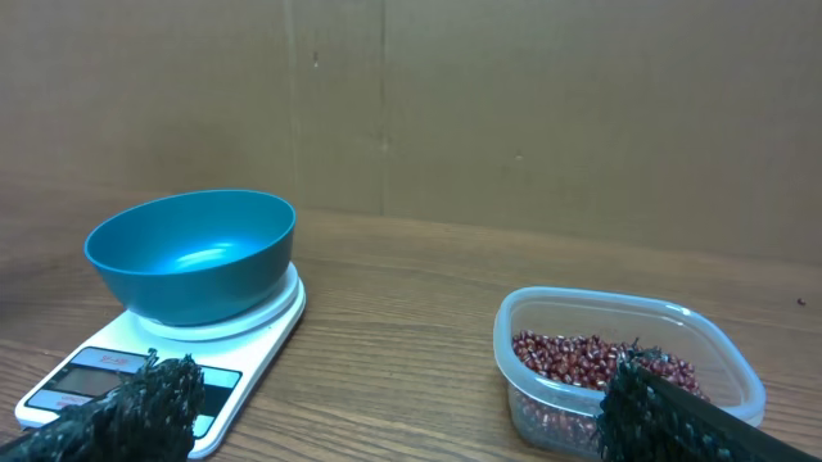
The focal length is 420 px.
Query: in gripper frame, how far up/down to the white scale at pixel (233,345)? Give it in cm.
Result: down: 15.8
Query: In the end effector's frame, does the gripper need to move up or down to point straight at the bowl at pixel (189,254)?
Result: down
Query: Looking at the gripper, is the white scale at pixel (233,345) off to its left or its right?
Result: left
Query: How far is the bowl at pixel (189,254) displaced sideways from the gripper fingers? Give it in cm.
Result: left: 22.5
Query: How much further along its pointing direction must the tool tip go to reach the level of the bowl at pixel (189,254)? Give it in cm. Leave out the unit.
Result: 30.2
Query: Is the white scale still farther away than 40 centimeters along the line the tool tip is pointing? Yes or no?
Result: No
